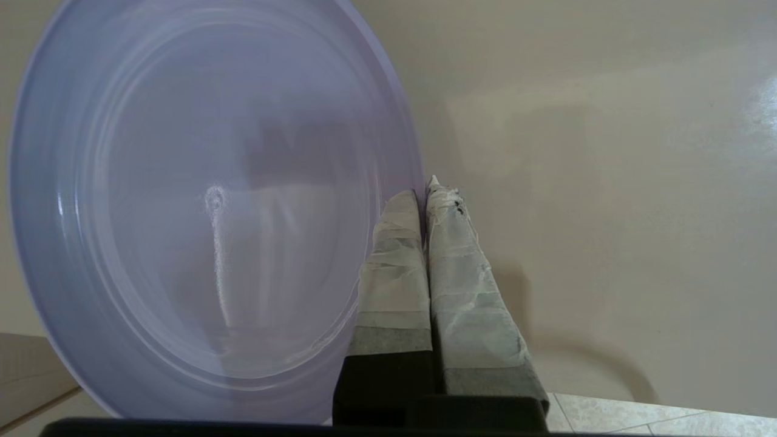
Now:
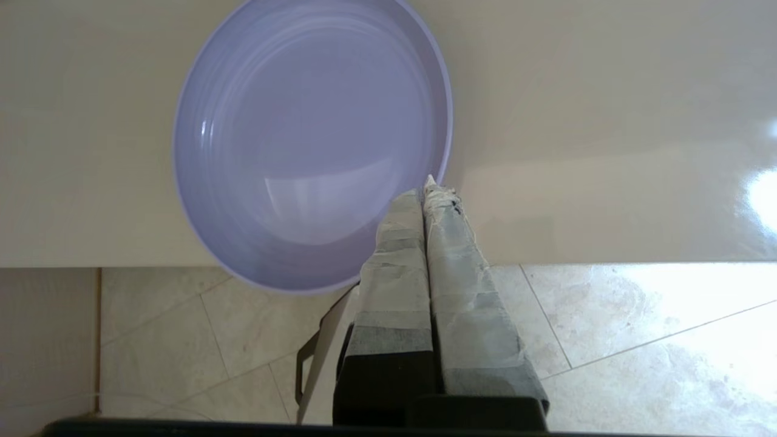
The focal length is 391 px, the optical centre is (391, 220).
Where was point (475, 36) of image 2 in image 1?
[463, 28]
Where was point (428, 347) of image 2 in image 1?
on the gripper
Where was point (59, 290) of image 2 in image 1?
hidden
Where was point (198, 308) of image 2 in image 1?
hidden
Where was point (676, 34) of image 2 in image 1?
out of view
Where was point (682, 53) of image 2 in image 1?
out of view
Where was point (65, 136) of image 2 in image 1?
out of view
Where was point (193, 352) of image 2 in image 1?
hidden
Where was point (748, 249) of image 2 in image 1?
out of view
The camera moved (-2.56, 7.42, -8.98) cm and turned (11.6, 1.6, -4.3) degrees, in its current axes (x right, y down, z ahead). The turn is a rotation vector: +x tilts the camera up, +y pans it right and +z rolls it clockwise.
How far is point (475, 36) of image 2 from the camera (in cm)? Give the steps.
Same point in image 1: (463, 28)
Lens distortion: small
With the camera's turn undone = (463, 28) rotated by (-11.6, -1.6, 4.3) degrees = (457, 124)
Shift in y = 124 - 36 = 88 px
Pixels from centre = 124 - 220 = -96 px
Depth = (focal length × move down - pixels from centre × move ahead) / shift = (391 × 7.42 - (-96) × (-8.98)) / 88 = (2901.22 - 862.08) / 88 = 2039.14 / 88 = 23.2 cm
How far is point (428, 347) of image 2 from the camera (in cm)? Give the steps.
Same point in image 1: it moves with the camera, so can't triangulate
Estimated depth ≈ 7.7 cm
